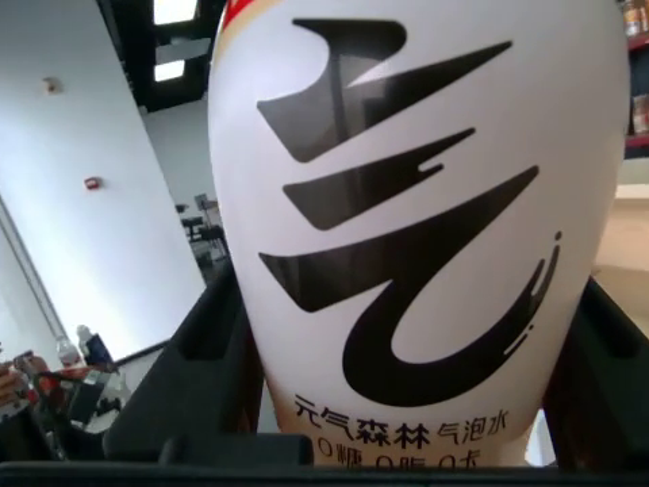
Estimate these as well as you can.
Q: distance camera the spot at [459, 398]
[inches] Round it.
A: 3 in.
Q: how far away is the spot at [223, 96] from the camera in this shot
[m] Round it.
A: 0.07 m.
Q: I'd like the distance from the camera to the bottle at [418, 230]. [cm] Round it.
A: 6 cm.
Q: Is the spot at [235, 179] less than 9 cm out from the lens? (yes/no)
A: Yes.
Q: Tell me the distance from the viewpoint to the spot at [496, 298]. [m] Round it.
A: 0.06 m.
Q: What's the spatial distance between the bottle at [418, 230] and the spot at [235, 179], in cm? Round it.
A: 3 cm.
